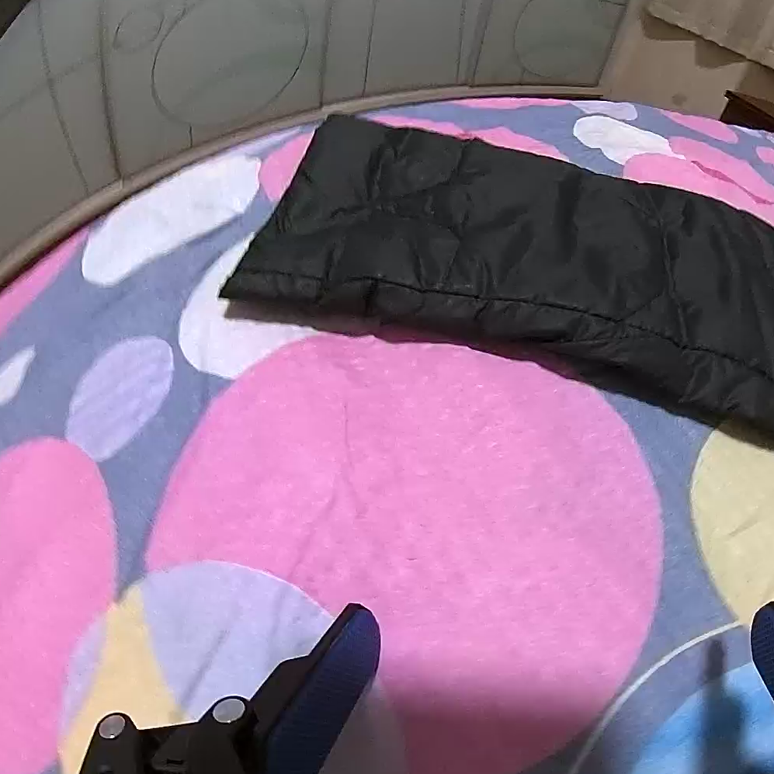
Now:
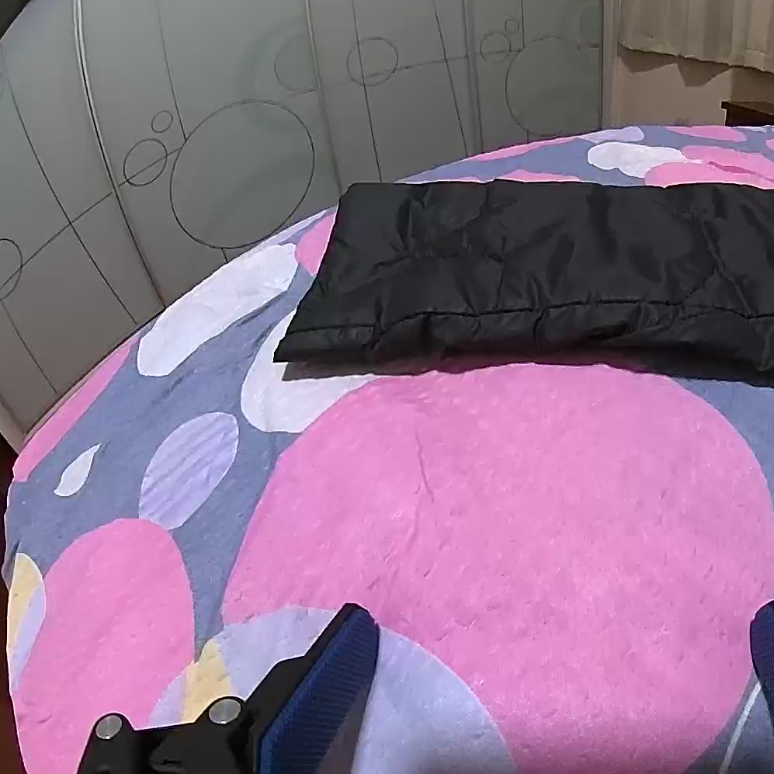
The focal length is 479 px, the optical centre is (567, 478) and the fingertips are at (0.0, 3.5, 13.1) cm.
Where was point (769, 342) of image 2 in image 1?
[696, 377]
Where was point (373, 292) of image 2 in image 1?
[327, 241]
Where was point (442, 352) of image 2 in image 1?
[382, 318]
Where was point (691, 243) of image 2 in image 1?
[648, 257]
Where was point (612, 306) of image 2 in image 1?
[555, 310]
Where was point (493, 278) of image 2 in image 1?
[447, 254]
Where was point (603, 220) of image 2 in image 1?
[569, 213]
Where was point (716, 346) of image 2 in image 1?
[645, 372]
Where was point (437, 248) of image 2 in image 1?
[399, 205]
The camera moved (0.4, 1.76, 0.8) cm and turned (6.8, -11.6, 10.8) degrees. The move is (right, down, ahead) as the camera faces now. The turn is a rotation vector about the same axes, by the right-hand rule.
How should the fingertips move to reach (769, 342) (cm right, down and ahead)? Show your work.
Same point in image 1: (696, 377)
Lens distortion: too large to triangulate
Estimated depth ≈ 15.1 cm
Right of the camera ≈ 7.0 cm
Down from the camera ≈ -4.7 cm
Offset = (right, down, depth) - fingertips = (7.0, -4.7, 15.1) - (0.0, 3.5, 13.1) = (7.0, -8.2, 2.0) cm
Between the fingers? no
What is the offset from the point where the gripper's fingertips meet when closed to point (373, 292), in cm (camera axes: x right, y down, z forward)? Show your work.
Same point in image 1: (327, 241)
Lens distortion: too large to triangulate
Estimated depth ≈ 16.7 cm
Right of the camera ≈ -7.6 cm
Down from the camera ≈ -7.3 cm
Offset = (right, down, depth) - fingertips = (-7.6, -7.3, 16.7) - (0.0, 3.5, 13.1) = (-7.6, -10.8, 3.6) cm
Between the fingers? no
